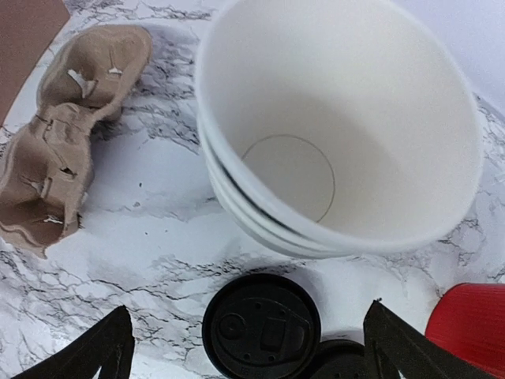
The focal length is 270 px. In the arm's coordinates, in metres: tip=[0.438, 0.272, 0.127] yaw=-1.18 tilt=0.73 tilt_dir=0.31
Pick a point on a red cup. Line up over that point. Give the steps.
Red cup: at (467, 320)
Going straight down, the gripper lands at: (239, 296)
Error right in the picture ≈ 0.192 m
Error up in the picture ≈ -0.044 m
Picture right, in the arm's axes = (cos(yaw), sin(yaw)) = (cos(-1.18), sin(-1.18)) = (0.381, -0.925)
Picture up, in the arm's axes = (-sin(yaw), cos(yaw)) = (0.925, 0.381)
Move = error right · picture right + error up · picture up = 0.192 · (0.381, -0.925) + (-0.044) · (0.925, 0.381) = (0.032, -0.194) m
Goal = tip + move = (0.438, 0.272) + (0.032, -0.194) = (0.470, 0.078) m
Distance to move = √(0.032² + (-0.194)²) = 0.197 m
Lined up to begin with (within 0.02 m)? 0.197 ≥ 0.02, so no
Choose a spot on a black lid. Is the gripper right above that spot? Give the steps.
Black lid: at (262, 323)
Going straight down, the gripper lands at: (239, 296)
Error right in the picture ≈ 0.016 m
Error up in the picture ≈ -0.019 m
Picture right, in the arm's axes = (cos(yaw), sin(yaw)) = (cos(-1.18), sin(-1.18)) = (0.381, -0.925)
Picture up, in the arm's axes = (-sin(yaw), cos(yaw)) = (0.925, 0.381)
Move = error right · picture right + error up · picture up = 0.016 · (0.381, -0.925) + (-0.019) · (0.925, 0.381) = (-0.011, -0.022) m
Goal = tip + move = (0.438, 0.272) + (-0.011, -0.022) = (0.427, 0.250) m
Distance to move = √((-0.011)² + (-0.022)²) = 0.025 m
Lined up (within 0.02 m)? 0.025 ≥ 0.02, so no
